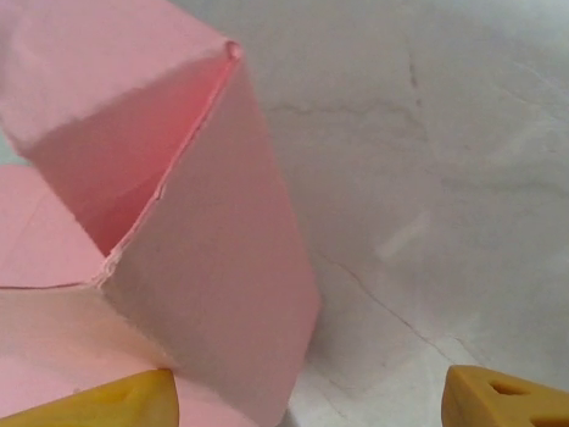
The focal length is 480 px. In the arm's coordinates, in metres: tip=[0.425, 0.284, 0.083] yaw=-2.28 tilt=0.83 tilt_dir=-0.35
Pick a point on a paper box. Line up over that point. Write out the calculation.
Paper box: at (134, 259)
Going straight down, the gripper lands at: (386, 382)
Gap right in the picture ≈ -0.012 m
Gap up in the picture ≈ 0.021 m
Picture right, in the arm's axes = (cos(yaw), sin(yaw)) = (cos(-2.28), sin(-2.28)) = (-0.651, -0.759)
Picture up, in the arm's axes = (-sin(yaw), cos(yaw)) = (0.759, -0.651)
Move = gap right · picture right + gap up · picture up = -0.012 · (-0.651, -0.759) + 0.021 · (0.759, -0.651) = (0.024, -0.005) m
Goal = tip + move = (0.425, 0.284) + (0.024, -0.005) = (0.449, 0.279) m
Length of the move = √(0.024² + (-0.005)²) = 0.025 m
Lined up before moving (within 0.02 m)? 0.025 ≥ 0.02, so no
